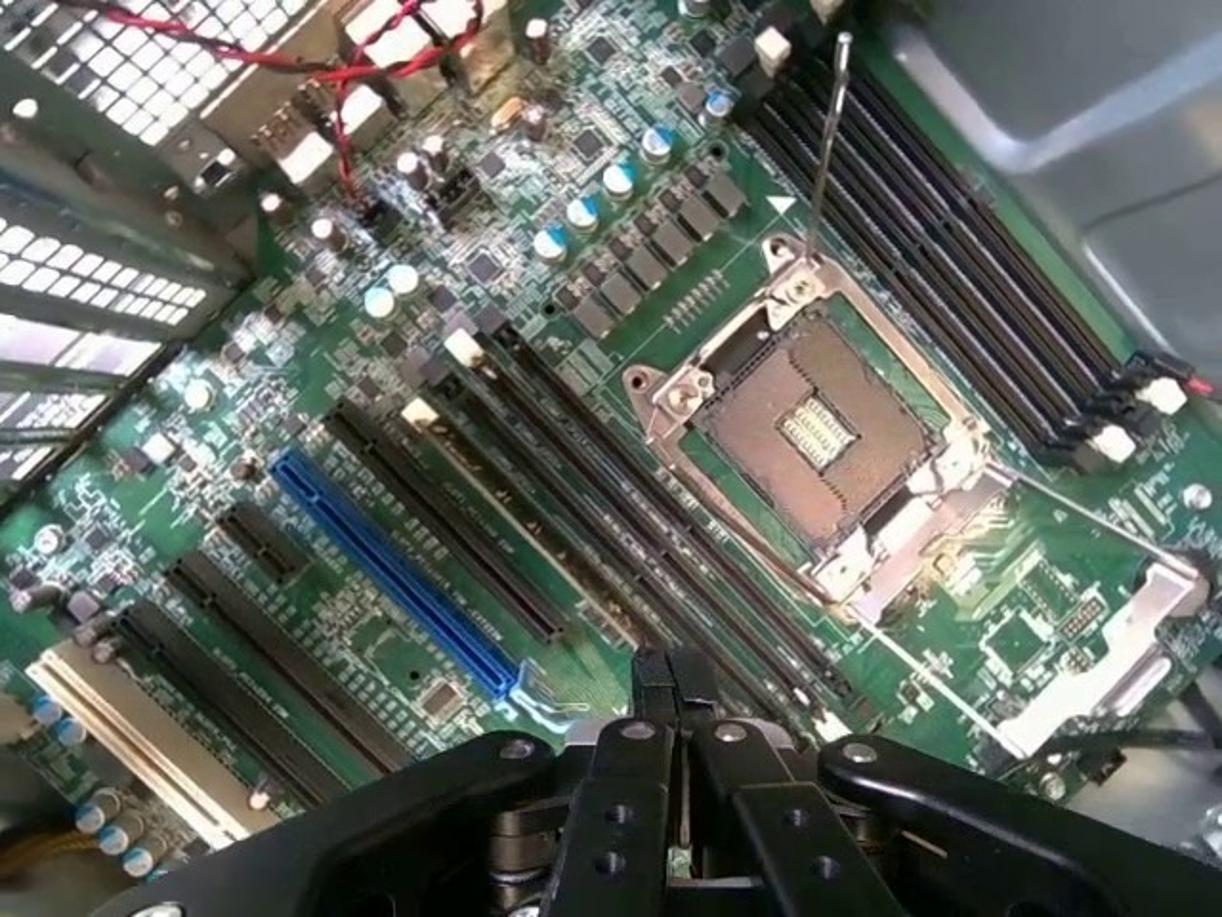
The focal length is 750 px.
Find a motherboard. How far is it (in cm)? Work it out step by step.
Position in the image: (541, 409)
Edge pixels: (71, 460), (1186, 367)
Size in the image = sqrt((1186 - 71)**2 + (460 - 367)**2) = 1119 px
Physical size ~ 32.1 cm
Distance from the camera = focal length * physical size / size in the image = 750 * 32.1 / 1119 = 21.5 cm
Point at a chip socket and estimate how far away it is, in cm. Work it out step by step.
Position in the image: (808, 421)
Edge pixels: (751, 361), (883, 501)
Size in the image = sqrt((883 - 751)**2 + (501 - 361)**2) = 192 px
Physical size ~ 5.8 cm
Distance from the camera = focal length * physical size / size in the image = 750 * 5.8 / 192 = 22.7 cm
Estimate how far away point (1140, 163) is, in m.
0.183
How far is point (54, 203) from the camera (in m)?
0.133
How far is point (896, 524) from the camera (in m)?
0.221
